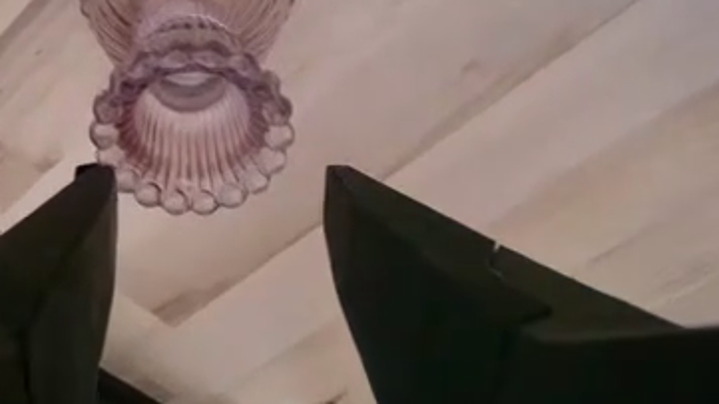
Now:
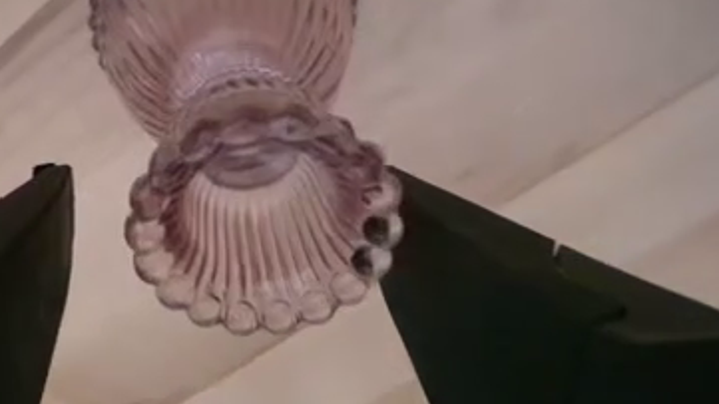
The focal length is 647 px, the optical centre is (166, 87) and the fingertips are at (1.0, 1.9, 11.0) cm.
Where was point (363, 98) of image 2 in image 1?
[373, 2]
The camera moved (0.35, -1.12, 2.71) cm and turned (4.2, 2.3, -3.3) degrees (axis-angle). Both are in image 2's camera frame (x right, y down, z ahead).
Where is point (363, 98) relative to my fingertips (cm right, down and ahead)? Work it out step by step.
In image 1: (373, 2)
Lens distortion: small
Corrected for the turn = (373, 2) rotated by (-4.2, -2.3, 3.3) degrees = (347, 62)
Disparity in y = 62 - 98 = -36 px
Pixels from centre = 62 - 87 = -25 px
Depth = (focal length × move down - pixels from centre × move ahead) / disparity = (647 × (-1.12) - (-25) × 2.71) / (-36) = (-724.64 - (-67.75)) / (-36) = -656.89 / (-36) = 18.2 cm
Right of the camera = (x - centre x) × depth / focal length = (363 - 166) × 18.2 / 647 = 5.5 cm
Down from the camera = (y - centre y) × depth / focal length = (98 - 87) × 18.2 / 647 = 0.3 cm
From the fingertips = (right, down, depth) - fingertips = (5.5, 0.3, 18.2) - (1.0, 1.9, 11.0) = (4.5, -1.6, 7.2) cm
Would the fingertips close on that exact spot? no
